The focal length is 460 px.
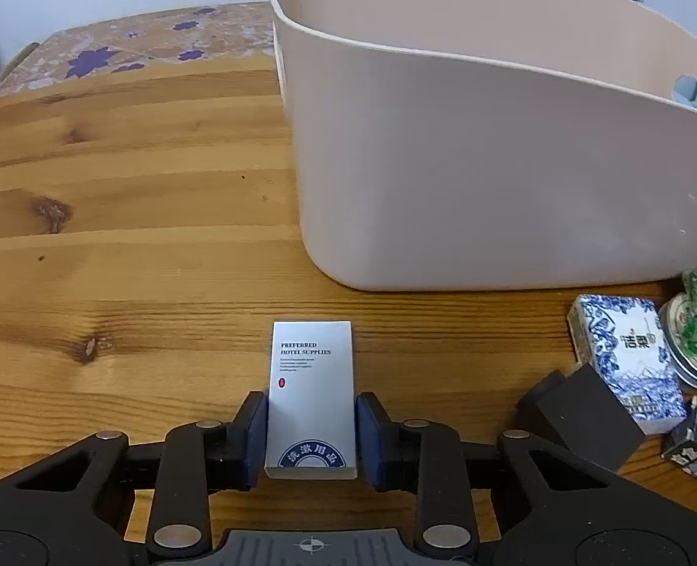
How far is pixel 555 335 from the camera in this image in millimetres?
201

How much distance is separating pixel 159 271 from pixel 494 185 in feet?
0.511

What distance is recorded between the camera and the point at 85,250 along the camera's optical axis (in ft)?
0.703

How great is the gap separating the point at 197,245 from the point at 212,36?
1.008 ft

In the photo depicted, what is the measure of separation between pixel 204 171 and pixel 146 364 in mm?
131

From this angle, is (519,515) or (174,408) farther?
(174,408)

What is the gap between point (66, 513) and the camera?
56mm

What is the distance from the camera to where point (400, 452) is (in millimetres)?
104

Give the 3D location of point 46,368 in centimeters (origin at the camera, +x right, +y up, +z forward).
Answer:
(-13.4, -3.8, 17.0)

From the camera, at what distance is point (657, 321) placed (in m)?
0.182

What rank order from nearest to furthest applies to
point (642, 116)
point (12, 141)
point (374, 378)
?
point (642, 116) < point (374, 378) < point (12, 141)

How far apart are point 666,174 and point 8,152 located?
0.413 metres

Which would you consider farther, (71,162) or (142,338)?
(71,162)

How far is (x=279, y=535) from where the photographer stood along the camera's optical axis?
0.061 m

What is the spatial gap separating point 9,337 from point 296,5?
0.247 meters

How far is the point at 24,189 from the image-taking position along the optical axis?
24.6cm

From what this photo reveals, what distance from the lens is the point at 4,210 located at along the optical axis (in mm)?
233

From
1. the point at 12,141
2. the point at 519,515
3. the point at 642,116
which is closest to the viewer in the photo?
the point at 519,515

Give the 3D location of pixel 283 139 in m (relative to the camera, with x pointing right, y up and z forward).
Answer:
(-0.041, 0.093, 0.283)

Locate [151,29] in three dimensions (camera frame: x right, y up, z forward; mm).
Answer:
(-218, 292, 429)

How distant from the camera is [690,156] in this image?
0.132 m

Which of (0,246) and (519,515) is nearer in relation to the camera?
(519,515)

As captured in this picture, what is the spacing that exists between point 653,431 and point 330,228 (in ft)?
0.535
